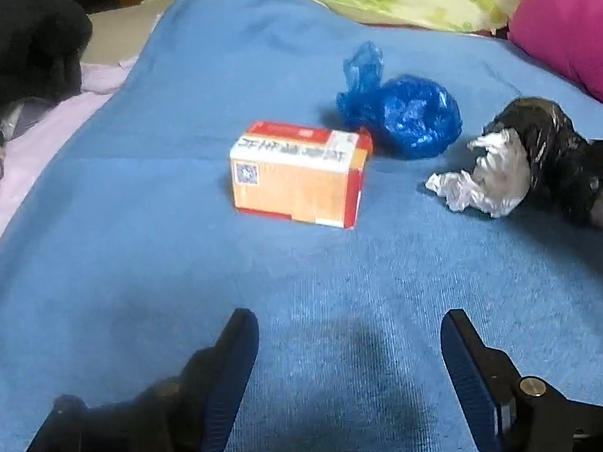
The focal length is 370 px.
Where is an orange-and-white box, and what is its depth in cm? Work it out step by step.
Pixel: (298, 174)
Endpoints: (229, 163), (362, 180)
Apparent span = sqrt((362 - 229)^2 + (180 - 163)^2) = 134 px
Physical span ≈ 8.2 cm
Distance from the camera = focal length * physical span / apparent span = 370 * 8.2 / 134 = 22.6 cm
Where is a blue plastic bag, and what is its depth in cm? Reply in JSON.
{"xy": [407, 111], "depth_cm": 26.1}
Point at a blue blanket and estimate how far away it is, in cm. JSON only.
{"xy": [288, 290], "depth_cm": 19.4}
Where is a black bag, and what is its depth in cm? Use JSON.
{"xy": [561, 159], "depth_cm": 21.8}
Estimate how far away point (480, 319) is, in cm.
18.4
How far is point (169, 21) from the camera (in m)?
0.473
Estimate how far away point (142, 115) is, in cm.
33.9
